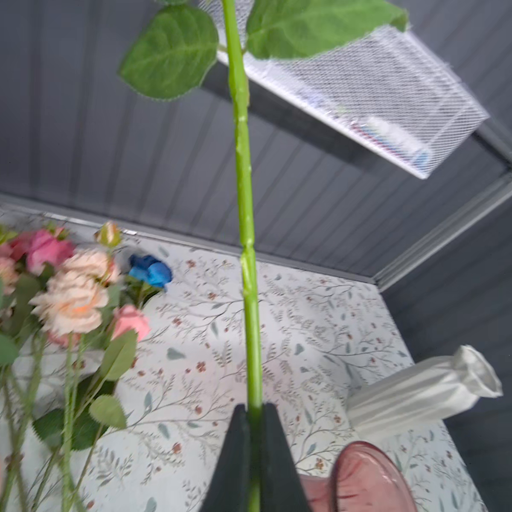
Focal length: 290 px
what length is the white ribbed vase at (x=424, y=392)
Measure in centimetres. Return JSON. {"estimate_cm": 25.0}
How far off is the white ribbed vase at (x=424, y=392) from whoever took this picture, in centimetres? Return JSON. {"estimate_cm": 44.1}
